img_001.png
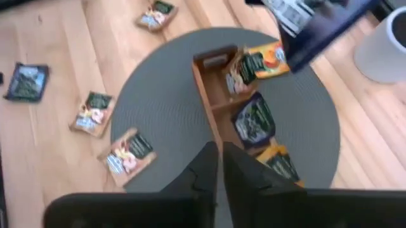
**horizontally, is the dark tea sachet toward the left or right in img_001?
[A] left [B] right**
A

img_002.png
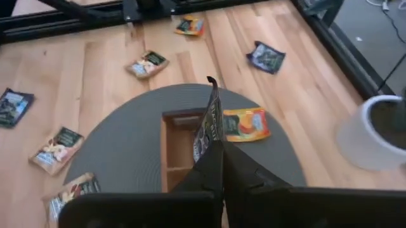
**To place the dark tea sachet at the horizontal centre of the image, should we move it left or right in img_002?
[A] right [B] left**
B

